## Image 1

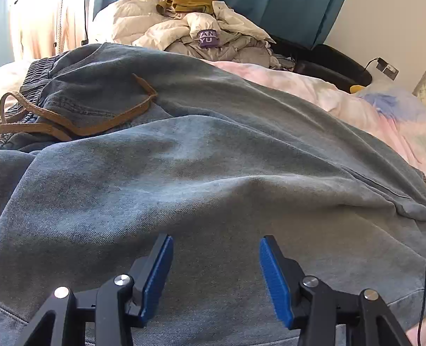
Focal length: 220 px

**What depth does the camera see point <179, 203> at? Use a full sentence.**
Point <179, 203> is at a depth of 15.6 centimeters.

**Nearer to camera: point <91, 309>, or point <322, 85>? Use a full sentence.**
Between point <91, 309> and point <322, 85>, the one more in the foreground is point <91, 309>.

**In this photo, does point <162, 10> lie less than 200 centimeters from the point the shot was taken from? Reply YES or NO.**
YES

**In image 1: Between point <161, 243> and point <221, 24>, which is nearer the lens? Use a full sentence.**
Between point <221, 24> and point <161, 243>, the one that comes first in depth is point <161, 243>.

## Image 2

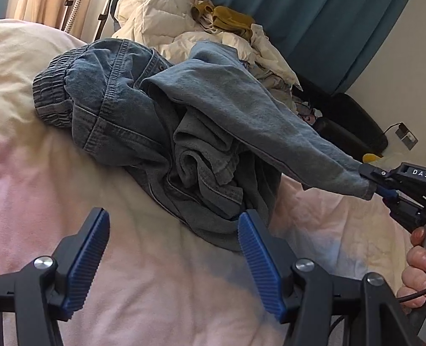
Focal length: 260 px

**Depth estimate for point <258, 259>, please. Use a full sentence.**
The photo places point <258, 259> at a depth of 10.0 centimeters.

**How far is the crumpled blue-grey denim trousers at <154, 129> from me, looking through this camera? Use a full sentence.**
The range from the camera to the crumpled blue-grey denim trousers at <154, 129> is 27.5 centimeters.

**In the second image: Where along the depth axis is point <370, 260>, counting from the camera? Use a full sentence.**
The depth of point <370, 260> is 51.6 centimeters.

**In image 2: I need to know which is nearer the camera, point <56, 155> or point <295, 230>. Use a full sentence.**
Measured from the camera, the closer of point <56, 155> and point <295, 230> is point <56, 155>.

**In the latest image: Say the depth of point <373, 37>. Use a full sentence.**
The photo places point <373, 37> at a depth of 145.2 centimeters.

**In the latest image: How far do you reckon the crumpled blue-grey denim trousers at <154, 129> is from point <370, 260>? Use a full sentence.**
The 3D distance between the crumpled blue-grey denim trousers at <154, 129> and point <370, 260> comes to 57.5 centimeters.

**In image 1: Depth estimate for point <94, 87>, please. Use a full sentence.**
Point <94, 87> lies at roughly 23.1 centimeters from the camera.

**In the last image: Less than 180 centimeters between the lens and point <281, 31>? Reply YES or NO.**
YES

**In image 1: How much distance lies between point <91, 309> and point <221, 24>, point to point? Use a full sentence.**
Going straight from point <91, 309> to point <221, 24> covers 109.4 centimeters.

